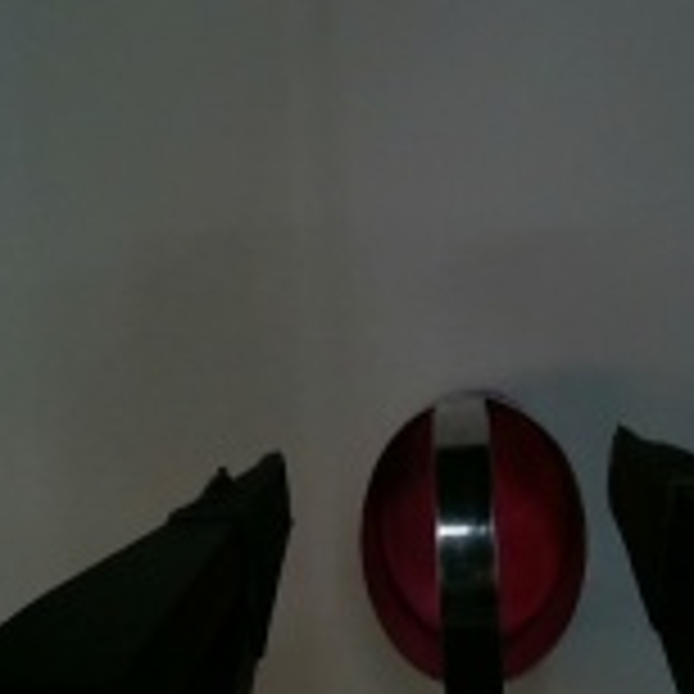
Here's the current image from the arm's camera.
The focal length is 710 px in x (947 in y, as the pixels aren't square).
hey which is further back, the spot at (464,582) or pixel (6,510)
=> pixel (6,510)
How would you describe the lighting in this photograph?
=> Dim and rather dark.
What's the camera depth reading for pixel (369,333)? Use cm. Number only.
=> 19.2
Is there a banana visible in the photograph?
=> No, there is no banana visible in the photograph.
How far back from the lens is pixel (147,487)? Use cm. Number only.
=> 20.2
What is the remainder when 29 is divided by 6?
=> The remainder when 29 is divided by 6 is 5.
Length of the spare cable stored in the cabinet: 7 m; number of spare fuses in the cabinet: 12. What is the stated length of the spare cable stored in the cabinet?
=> The stated length of the spare cable is 7 m.
Quick one: depth of pixel (469,133)? Use cm. Number only.
=> 18.7
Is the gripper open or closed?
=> It is open.
